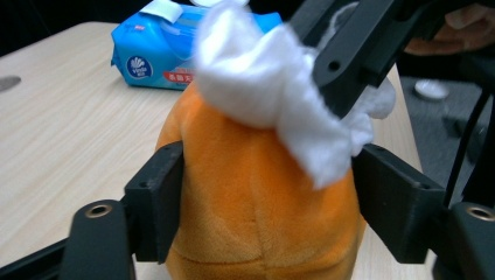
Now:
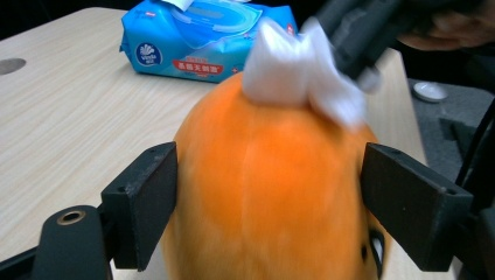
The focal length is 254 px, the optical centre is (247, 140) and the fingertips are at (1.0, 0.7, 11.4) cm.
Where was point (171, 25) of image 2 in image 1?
[159, 37]
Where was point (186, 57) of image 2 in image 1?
[176, 69]
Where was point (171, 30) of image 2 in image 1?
[159, 43]
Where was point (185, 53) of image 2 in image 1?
[174, 64]
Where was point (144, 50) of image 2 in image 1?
[134, 63]
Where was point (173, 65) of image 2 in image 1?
[164, 77]
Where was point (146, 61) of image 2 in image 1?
[137, 74]
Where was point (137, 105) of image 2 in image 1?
[128, 118]
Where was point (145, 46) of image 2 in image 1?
[135, 59]
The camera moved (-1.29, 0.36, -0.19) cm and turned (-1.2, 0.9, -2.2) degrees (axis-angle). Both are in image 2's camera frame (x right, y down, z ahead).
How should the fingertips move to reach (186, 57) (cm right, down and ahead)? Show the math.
Match in image 1: (176, 69)
Lens distortion: small
Without the rotation = (176, 69) rotated by (1.2, -0.9, 2.2) degrees = (174, 60)
Shift in x = 174 - 186 = -12 px
Pixels from centre = 174 - 247 = -73 px
Depth = (focal length * move right - pixels from centre * move ahead) / shift = (254 * (-1.29) - (-73) * (-0.19)) / (-12) = (-327.66 - 13.87) / (-12) = -341.53 / (-12) = 28.5 cm
Right of the camera = (x - centre x) * depth / focal length = (186 - 247) * 28.5 / 254 = -6.8 cm
Down from the camera = (y - centre y) * depth / focal length = (57 - 140) * 28.5 / 254 = -9.3 cm
Offset = (right, down, depth) - fingertips = (-6.8, -9.3, 28.5) - (1.0, 0.7, 11.4) = (-7.8, -10.0, 17.1) cm
Between the fingers? no
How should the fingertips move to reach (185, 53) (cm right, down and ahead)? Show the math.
Match in image 1: (174, 64)
Lens distortion: small, but the parallax is too slight for a reliable depth
Estimated depth: about 28.6 cm
Right of the camera: about -7.1 cm
Down from the camera: about -9.9 cm
Offset = (right, down, depth) - fingertips = (-7.1, -9.9, 28.6) - (1.0, 0.7, 11.4) = (-8.1, -10.6, 17.2) cm
Between the fingers? no
